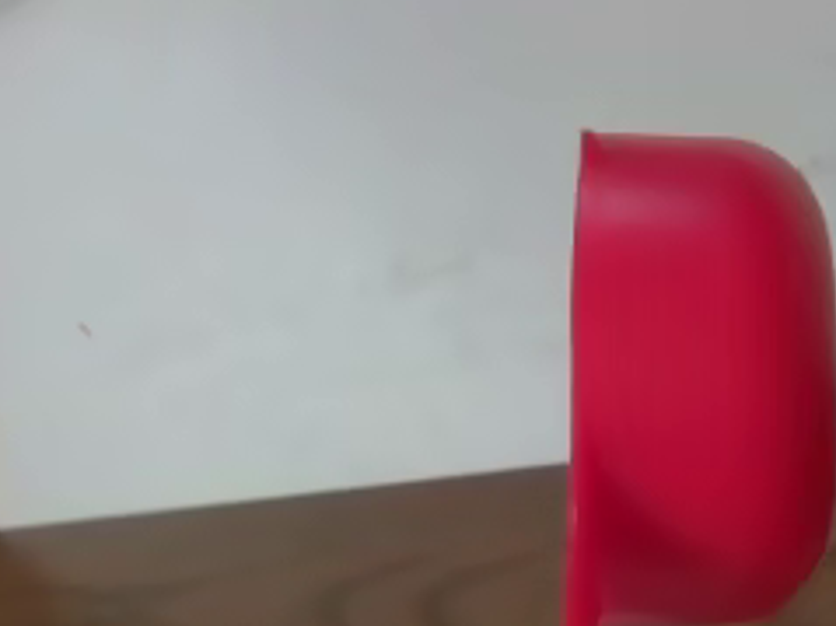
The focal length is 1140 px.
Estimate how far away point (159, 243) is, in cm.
67.6
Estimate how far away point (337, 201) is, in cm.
59.7
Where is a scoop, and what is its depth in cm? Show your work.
Location: (701, 473)
Edge pixels: (697, 624), (711, 142)
Size in the image = √((711 − 697)² + (624 − 142)²) = 482 px
True size ≈ 4.6 cm
Distance = focal length × true size / size in the image = 1140 × 4.6 / 482 = 10.9 cm
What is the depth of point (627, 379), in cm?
9.9
